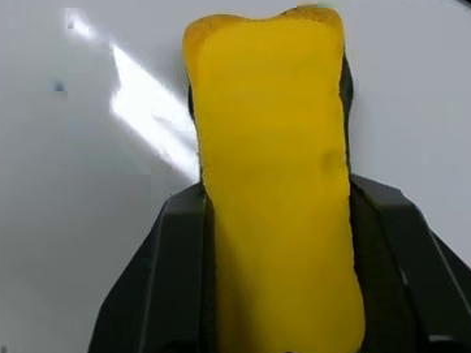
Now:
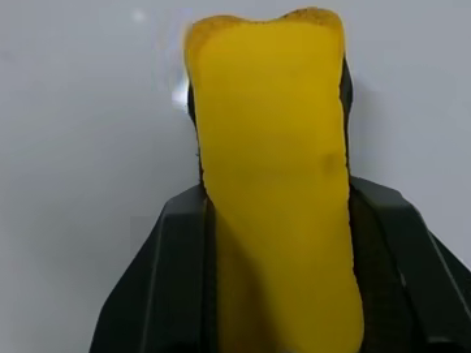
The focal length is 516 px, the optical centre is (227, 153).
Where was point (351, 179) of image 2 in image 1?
on the gripper
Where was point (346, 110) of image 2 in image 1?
on the gripper
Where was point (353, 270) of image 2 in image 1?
on the gripper
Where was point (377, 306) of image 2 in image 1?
on the gripper
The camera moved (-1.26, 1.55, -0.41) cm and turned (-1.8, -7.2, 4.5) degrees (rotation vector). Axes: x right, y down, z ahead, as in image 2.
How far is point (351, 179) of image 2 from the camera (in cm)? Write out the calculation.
In image 1: it moves with the camera, so can't triangulate
Depth ~ 9.6 cm
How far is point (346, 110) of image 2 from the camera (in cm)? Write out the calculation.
In image 1: it moves with the camera, so can't triangulate
Depth ~ 11.0 cm
